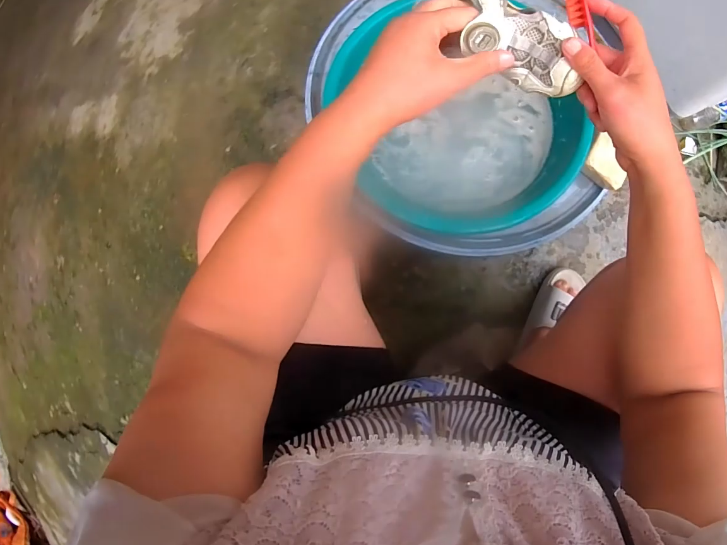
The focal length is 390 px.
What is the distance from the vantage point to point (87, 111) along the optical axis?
90.5 cm

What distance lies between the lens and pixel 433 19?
0.24 meters

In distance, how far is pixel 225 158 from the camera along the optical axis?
82.8 cm

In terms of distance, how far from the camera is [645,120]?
21.9cm

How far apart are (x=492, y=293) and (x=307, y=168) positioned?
589 millimetres

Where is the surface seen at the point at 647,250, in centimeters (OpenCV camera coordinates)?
(22.8, -1.3, 25.3)

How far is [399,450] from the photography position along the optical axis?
25.1 centimetres

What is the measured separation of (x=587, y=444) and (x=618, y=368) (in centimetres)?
9.8

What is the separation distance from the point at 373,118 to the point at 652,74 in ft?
0.75

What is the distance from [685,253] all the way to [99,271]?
46.66 inches

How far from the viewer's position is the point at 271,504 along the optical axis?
18.5cm

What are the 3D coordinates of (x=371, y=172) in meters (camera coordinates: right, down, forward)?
(0.009, -0.137, 0.528)

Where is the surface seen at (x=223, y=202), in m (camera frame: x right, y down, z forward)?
(-0.131, -0.061, 0.339)

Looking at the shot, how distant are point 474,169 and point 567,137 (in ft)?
0.45

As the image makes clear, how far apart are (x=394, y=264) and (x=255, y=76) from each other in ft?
1.84

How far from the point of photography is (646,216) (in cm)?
25.2

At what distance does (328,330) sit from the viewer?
382 mm

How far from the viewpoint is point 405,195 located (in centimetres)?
51.5
